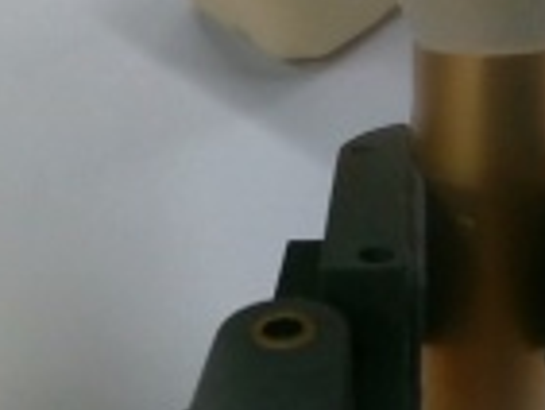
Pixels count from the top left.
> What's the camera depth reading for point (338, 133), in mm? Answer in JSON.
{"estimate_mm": 276}
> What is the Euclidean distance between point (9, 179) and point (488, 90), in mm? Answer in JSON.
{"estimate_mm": 247}
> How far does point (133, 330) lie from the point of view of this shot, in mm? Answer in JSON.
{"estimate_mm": 246}
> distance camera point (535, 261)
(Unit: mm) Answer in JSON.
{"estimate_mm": 78}
